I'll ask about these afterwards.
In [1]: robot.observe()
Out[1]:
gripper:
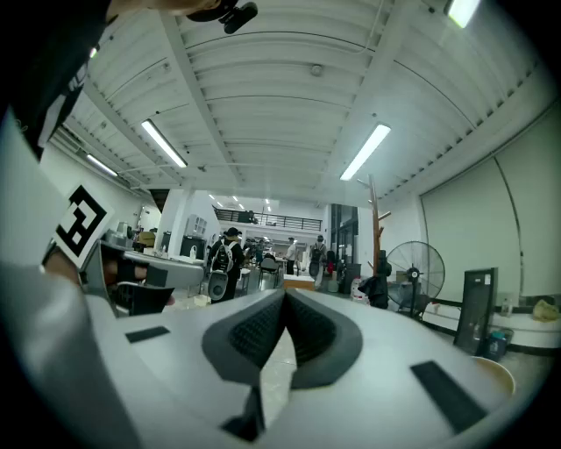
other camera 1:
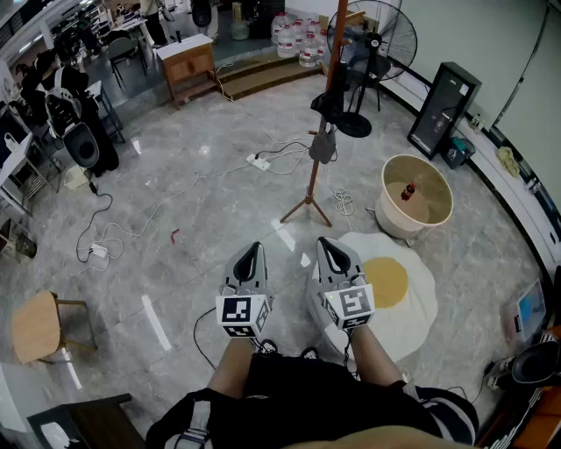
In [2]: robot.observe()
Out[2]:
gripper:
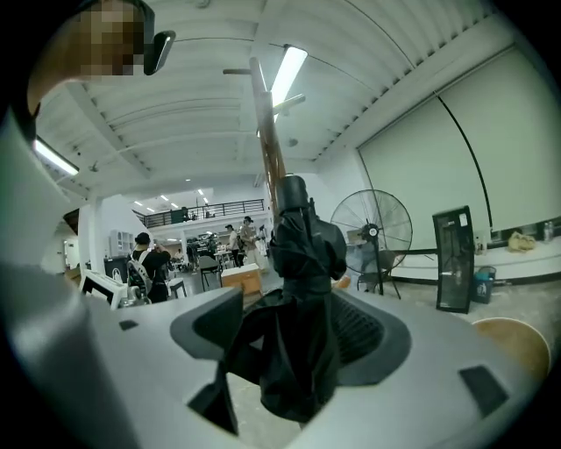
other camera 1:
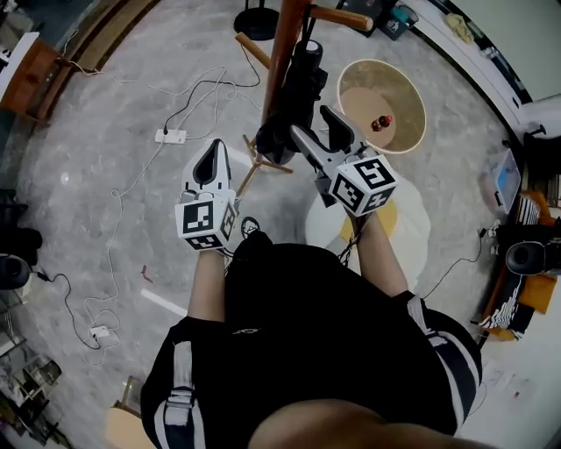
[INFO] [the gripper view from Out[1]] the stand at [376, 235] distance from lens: 0.66 m
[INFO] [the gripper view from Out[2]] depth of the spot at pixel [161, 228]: 5.02 m
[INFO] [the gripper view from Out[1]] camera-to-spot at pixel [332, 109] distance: 1.32 m
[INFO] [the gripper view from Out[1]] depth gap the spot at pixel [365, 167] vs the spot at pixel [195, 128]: 0.60 m
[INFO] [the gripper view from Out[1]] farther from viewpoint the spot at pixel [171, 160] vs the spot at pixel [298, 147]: the spot at pixel [171, 160]
